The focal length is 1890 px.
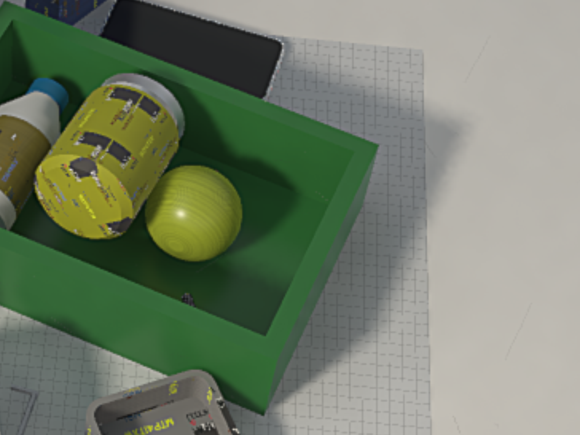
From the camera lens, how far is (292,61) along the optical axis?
1.494 metres

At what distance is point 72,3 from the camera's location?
146.3 centimetres

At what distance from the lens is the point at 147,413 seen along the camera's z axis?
129.2cm

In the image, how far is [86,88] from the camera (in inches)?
55.74

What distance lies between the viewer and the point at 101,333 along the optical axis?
1.305 meters

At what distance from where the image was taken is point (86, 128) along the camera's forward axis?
1.299 meters

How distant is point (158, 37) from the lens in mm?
1480
